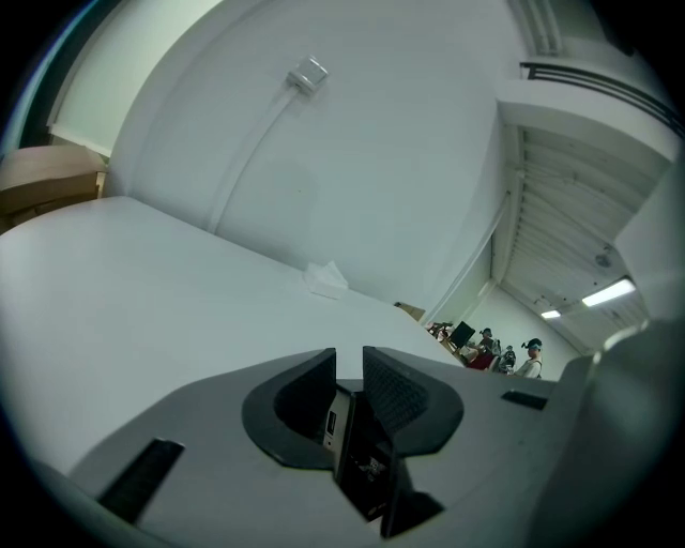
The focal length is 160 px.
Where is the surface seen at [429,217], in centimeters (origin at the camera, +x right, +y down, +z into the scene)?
(46.1, -30.1, 80.1)

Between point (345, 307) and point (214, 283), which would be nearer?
point (214, 283)

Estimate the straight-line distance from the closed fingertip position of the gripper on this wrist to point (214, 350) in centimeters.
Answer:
17.3

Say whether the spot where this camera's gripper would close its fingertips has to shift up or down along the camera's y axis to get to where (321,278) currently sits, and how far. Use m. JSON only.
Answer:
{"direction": "up", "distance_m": 0.037}

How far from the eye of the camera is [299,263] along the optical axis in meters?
0.572

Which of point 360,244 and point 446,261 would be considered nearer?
point 360,244

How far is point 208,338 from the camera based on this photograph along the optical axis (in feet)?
0.508

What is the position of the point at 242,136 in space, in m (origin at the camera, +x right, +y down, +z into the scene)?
(-0.260, -0.344, 0.292)

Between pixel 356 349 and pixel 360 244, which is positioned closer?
pixel 356 349

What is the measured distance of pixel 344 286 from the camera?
1.428ft

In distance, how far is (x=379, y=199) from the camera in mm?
593

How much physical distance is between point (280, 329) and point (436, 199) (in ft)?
2.999

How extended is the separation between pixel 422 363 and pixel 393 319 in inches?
21.45

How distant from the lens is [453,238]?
3.500ft

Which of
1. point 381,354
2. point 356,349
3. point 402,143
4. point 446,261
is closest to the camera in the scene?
point 381,354

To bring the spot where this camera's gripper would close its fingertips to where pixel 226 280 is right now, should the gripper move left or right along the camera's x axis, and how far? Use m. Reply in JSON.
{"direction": "left", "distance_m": 0.226}

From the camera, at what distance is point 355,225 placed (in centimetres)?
60.6

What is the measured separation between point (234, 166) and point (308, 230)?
29.1 centimetres

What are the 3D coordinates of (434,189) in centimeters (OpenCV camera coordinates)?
(44.9, -42.1, 70.8)

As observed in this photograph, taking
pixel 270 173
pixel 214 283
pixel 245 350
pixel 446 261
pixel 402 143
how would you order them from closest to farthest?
pixel 245 350 < pixel 214 283 < pixel 270 173 < pixel 402 143 < pixel 446 261

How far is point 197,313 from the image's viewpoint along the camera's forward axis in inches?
6.69

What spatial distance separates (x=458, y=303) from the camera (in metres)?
2.935

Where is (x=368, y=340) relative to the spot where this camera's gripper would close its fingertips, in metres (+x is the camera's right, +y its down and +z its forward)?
(0.046, 0.108, 0.249)

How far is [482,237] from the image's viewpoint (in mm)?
1412

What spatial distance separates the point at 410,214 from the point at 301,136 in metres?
0.569

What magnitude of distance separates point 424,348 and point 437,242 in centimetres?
73.9

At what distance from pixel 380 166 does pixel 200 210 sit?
1.935ft
